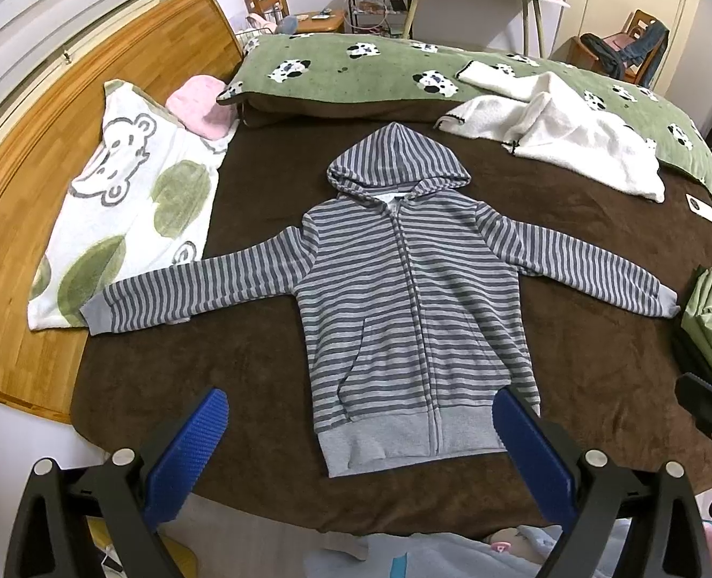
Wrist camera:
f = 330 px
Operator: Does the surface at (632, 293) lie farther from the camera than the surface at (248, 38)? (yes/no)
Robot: no
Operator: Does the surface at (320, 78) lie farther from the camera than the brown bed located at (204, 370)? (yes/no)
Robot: yes
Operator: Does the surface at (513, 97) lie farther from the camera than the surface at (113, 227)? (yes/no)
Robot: yes
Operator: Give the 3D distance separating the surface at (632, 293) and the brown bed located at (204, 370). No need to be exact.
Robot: 0.94 m
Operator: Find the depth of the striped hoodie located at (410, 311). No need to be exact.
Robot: 0.59 m
